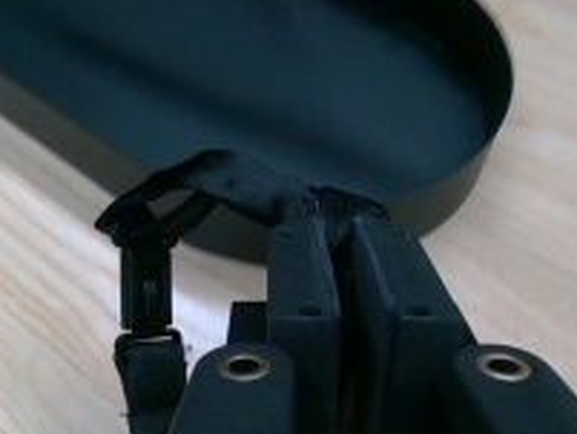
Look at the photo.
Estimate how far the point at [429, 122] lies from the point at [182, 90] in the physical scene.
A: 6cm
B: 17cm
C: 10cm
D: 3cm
C
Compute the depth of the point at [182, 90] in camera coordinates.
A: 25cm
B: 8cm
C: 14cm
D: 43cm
A
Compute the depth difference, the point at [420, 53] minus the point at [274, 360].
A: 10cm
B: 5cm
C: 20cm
C
